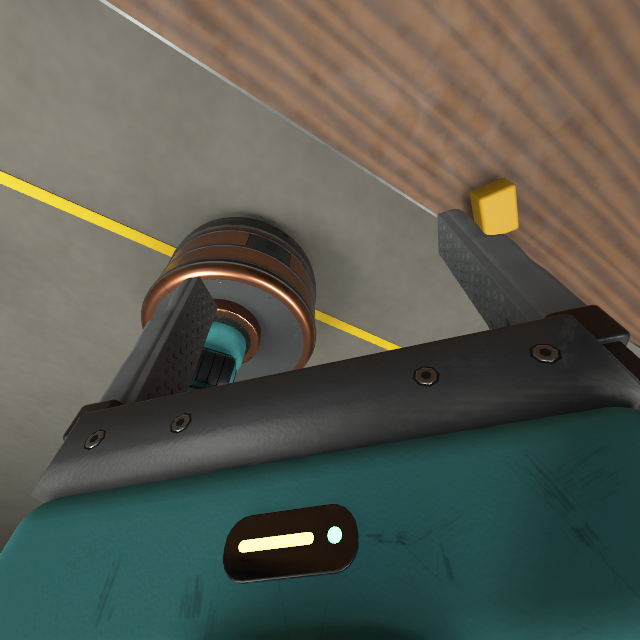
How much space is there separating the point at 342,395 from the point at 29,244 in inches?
70.02

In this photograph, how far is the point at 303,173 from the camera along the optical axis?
117.7 centimetres

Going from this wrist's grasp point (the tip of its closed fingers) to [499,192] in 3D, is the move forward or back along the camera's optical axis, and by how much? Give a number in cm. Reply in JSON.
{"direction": "forward", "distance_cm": 21.9}

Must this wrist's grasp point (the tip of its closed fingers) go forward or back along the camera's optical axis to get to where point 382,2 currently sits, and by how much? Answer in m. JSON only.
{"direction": "forward", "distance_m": 0.139}

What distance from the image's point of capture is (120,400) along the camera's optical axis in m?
0.096

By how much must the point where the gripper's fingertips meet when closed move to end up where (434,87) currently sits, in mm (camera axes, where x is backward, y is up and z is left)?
(-180, 215, -120)

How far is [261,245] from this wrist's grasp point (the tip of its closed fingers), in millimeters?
976

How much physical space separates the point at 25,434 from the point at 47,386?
64.8 centimetres

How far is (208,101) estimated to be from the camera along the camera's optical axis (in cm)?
103.1

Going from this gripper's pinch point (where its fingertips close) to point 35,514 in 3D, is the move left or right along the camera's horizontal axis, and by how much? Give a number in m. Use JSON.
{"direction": "left", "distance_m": 0.051}

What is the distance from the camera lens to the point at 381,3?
29.0cm

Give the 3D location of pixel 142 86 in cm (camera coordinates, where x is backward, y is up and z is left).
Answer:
(-100.2, 73.4, 55.8)

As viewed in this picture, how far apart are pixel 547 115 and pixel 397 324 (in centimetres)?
133.5

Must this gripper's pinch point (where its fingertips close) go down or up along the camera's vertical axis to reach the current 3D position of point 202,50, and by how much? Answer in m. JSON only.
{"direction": "up", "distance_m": 0.234}

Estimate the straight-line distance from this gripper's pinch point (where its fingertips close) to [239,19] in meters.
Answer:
0.298

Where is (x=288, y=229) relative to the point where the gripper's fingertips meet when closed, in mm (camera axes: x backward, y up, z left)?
(-1161, 346, 128)

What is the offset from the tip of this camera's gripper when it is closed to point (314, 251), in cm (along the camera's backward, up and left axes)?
(-122.7, 27.0, 2.3)

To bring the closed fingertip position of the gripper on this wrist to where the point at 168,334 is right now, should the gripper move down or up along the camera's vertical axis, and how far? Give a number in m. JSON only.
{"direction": "down", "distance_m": 0.032}

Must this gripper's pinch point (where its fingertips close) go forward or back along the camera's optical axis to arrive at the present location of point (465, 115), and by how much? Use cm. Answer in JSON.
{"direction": "forward", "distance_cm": 19.6}

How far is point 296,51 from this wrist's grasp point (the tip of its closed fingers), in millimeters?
284
